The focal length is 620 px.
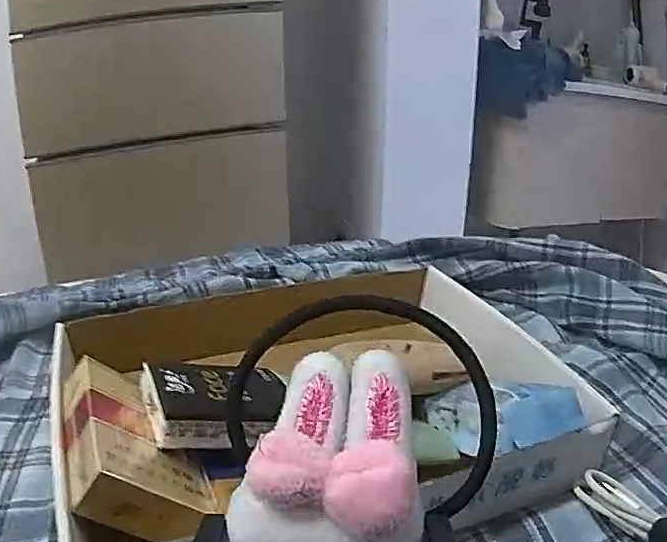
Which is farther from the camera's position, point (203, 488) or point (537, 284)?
point (537, 284)

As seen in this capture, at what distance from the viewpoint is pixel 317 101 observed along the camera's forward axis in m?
1.724

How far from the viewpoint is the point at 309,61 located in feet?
5.522

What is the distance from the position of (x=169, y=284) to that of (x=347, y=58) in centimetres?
121.3

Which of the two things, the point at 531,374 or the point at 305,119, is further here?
the point at 305,119

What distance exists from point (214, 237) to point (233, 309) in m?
0.923

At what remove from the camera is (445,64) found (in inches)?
54.15

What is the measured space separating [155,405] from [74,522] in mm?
62

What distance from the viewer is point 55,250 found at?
114.8cm

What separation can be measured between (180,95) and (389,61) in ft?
1.568

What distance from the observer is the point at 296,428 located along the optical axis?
0.116 metres

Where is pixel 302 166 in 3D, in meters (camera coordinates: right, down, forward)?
(-0.088, -0.304, 1.765)

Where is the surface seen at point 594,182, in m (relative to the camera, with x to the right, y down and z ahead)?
(0.750, -0.277, 1.663)

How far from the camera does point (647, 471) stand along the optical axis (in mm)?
276

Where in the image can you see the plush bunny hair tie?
(325,499)

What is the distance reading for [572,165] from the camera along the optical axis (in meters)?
1.608

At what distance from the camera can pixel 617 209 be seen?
1753mm
